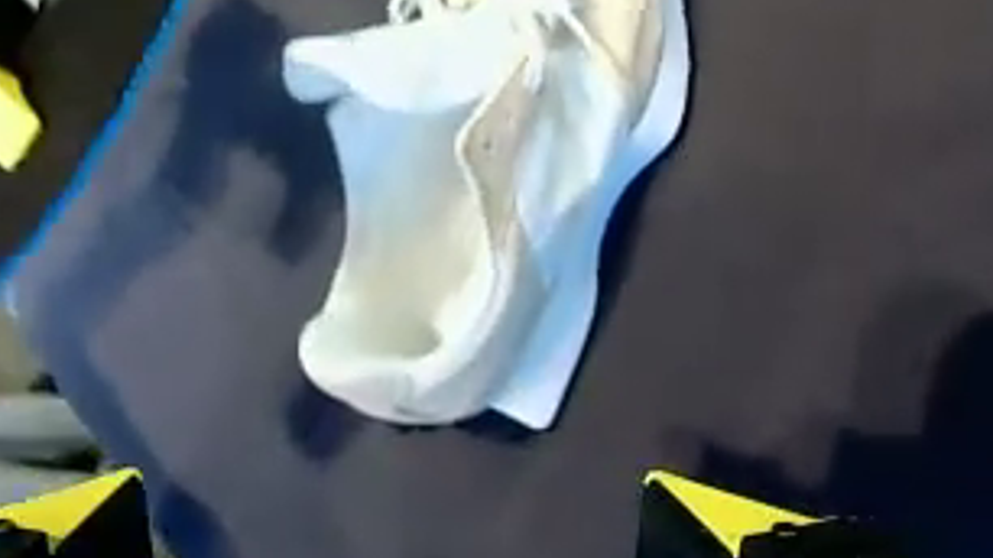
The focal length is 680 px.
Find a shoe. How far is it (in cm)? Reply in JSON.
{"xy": [494, 170], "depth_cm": 24.3}
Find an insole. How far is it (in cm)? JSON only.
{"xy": [76, 76], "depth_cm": 21.7}
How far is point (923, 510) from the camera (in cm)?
19.8
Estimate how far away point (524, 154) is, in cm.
25.1
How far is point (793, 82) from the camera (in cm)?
26.4
